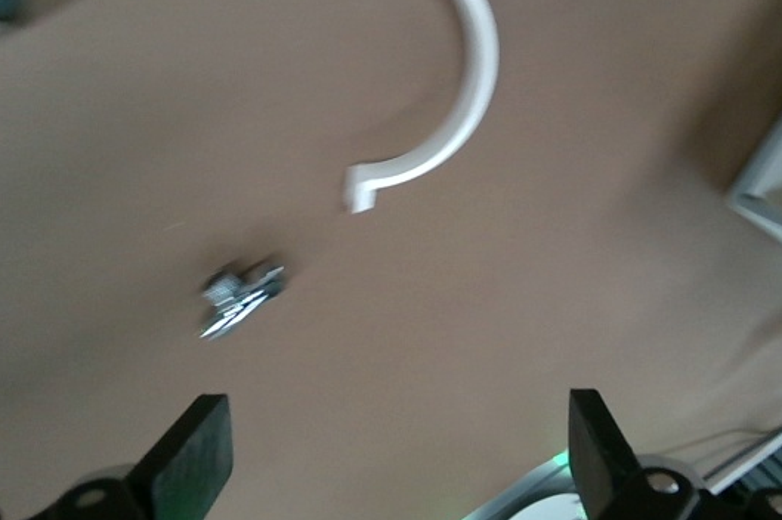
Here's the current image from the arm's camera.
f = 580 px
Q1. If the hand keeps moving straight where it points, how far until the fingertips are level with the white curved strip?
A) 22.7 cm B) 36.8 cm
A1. A

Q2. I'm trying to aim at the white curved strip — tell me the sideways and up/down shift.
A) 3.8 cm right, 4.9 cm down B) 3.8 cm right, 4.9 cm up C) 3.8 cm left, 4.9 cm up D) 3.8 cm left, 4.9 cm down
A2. C

